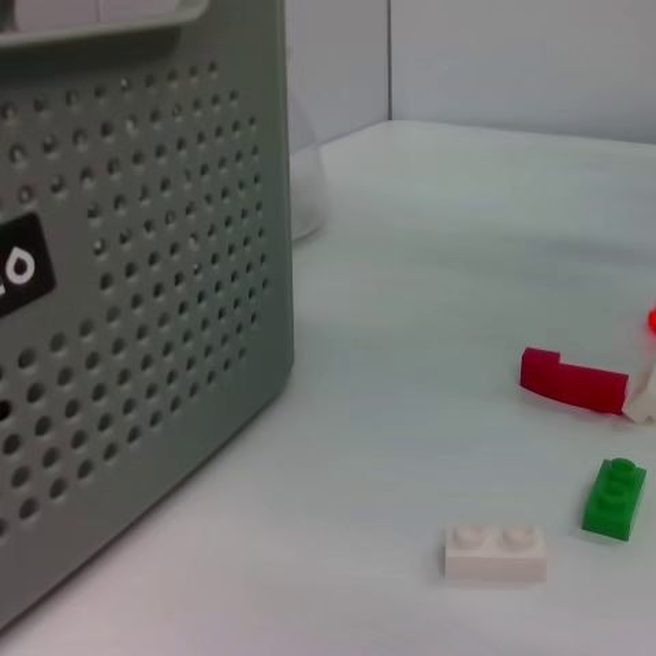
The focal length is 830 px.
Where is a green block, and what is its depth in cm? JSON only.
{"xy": [611, 506], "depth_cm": 28.0}
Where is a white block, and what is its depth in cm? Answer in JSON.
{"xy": [502, 554], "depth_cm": 25.8}
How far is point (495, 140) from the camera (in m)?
0.825
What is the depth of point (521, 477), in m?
0.312
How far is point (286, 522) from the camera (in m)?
0.285
